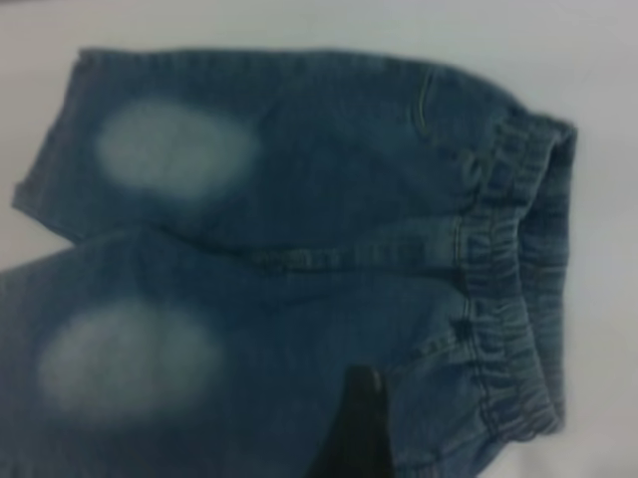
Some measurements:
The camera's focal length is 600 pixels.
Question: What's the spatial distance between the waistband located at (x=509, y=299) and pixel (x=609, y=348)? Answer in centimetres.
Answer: 7.1 centimetres

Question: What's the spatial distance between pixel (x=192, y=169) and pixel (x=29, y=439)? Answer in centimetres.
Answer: 27.1 centimetres

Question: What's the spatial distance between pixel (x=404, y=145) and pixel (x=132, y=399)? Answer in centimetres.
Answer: 30.6 centimetres

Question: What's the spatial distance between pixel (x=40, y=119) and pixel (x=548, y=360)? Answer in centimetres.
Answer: 57.6 centimetres

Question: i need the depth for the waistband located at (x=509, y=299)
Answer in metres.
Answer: 0.429 metres

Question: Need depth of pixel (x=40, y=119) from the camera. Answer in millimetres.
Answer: 679 millimetres

